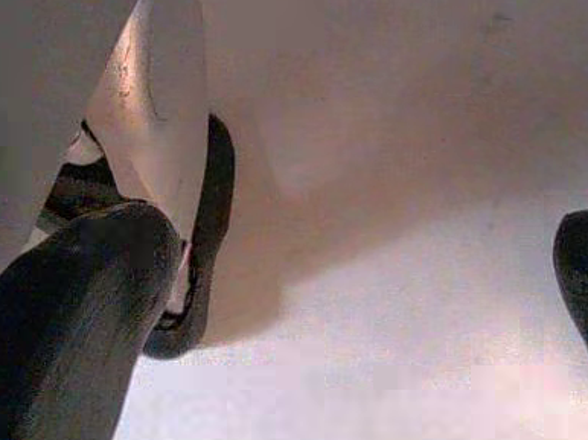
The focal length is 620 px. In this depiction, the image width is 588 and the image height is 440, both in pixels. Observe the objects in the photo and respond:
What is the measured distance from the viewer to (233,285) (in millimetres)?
509

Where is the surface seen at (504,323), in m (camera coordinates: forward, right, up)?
(0.500, 0.171, -0.083)

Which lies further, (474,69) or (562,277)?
(474,69)

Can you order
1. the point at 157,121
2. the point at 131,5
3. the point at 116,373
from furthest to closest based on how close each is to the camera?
the point at 157,121
the point at 131,5
the point at 116,373

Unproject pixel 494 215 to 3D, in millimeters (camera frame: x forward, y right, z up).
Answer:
(499, 164, 4)

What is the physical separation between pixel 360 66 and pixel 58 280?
0.451m

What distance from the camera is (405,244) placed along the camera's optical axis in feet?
1.647

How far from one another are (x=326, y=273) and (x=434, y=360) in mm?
113

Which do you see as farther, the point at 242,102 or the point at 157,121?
the point at 242,102

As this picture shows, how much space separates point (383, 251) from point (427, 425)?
148 mm

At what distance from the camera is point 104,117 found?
183mm

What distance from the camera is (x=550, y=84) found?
50.3 centimetres

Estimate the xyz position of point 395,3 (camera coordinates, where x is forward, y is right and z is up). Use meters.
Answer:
(0.497, 0.084, 0.180)

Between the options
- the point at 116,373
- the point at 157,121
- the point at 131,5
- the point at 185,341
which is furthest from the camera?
the point at 185,341

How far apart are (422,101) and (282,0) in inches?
5.60

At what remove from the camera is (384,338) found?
509 millimetres

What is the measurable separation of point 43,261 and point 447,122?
1.504 ft

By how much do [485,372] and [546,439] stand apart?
80mm

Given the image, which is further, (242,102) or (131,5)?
(242,102)

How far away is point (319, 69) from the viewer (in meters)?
0.497

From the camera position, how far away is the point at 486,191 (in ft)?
1.639

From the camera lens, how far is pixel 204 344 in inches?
20.29

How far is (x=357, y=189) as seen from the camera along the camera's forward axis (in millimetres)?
501
